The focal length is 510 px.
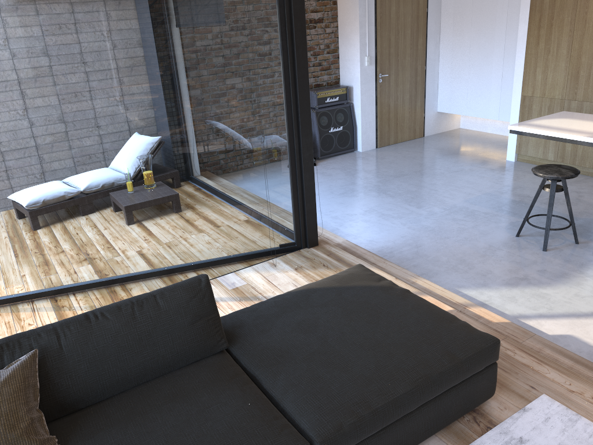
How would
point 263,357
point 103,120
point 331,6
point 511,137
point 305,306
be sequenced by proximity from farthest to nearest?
point 331,6 > point 511,137 > point 103,120 > point 305,306 > point 263,357

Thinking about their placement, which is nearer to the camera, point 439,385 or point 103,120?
point 439,385

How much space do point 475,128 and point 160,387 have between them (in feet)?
24.4

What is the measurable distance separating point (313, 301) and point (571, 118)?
11.0 feet

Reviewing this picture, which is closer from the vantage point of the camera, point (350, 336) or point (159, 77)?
point (350, 336)

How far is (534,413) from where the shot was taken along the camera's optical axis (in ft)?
7.58

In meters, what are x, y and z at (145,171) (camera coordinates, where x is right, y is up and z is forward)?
(-1.06, 0.41, 3.58)

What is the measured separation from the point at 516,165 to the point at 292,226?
3.74 m

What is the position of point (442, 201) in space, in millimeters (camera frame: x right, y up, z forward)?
(1539, 301, 5426)

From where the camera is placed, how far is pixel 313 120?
7.11m

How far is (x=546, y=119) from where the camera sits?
4.60m

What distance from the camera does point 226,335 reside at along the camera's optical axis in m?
2.44

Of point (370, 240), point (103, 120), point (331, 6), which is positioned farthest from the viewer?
point (331, 6)

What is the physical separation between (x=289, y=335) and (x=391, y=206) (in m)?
3.29

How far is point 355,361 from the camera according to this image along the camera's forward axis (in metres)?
2.15

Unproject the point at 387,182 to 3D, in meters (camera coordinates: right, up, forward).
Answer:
(1.09, 0.58, 6.16)

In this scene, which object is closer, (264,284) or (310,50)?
(264,284)

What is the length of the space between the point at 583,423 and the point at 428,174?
4.40 meters

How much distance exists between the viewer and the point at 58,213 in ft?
11.6

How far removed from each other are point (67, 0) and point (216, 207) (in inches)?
63.6

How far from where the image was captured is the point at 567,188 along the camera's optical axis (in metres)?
4.17

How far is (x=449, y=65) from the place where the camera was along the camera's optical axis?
304 inches

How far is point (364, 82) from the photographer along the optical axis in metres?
7.20
